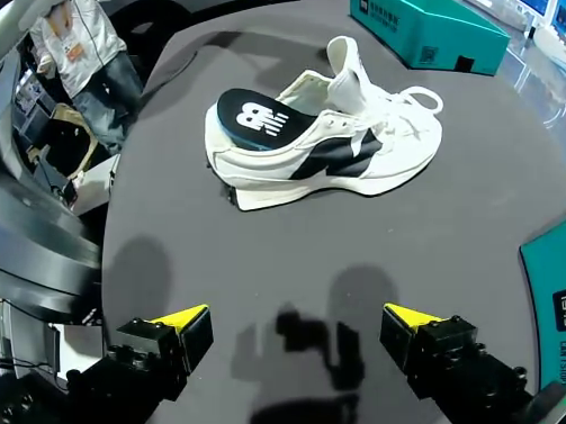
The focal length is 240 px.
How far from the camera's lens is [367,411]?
0.564 feet

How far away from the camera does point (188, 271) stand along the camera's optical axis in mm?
270

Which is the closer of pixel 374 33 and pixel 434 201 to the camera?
pixel 434 201

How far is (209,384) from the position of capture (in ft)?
0.683

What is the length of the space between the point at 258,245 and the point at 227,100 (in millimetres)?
160

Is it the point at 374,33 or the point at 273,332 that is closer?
the point at 273,332

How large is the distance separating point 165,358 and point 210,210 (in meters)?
0.251

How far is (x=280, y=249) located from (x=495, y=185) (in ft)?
1.091

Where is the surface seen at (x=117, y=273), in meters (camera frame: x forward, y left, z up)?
(0.284, 0.248, -0.088)

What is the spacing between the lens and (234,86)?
0.414 metres

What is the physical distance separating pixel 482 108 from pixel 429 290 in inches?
15.42

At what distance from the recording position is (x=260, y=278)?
0.834 feet

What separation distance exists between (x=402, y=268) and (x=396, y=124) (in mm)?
158

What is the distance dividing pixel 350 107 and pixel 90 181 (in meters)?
0.967

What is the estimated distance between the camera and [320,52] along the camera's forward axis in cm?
43.3

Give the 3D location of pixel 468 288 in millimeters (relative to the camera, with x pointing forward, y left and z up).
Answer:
(206, -217, -87)

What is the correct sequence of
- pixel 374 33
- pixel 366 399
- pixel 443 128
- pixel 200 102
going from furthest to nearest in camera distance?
pixel 374 33
pixel 200 102
pixel 443 128
pixel 366 399

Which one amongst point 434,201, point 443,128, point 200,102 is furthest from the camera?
point 200,102

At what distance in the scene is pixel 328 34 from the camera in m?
0.476

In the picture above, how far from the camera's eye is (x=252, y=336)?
0.747 ft

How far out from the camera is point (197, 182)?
0.324m

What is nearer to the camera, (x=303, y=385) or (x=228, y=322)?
(x=303, y=385)

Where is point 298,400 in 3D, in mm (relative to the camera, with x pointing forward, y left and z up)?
(190, -14, -195)
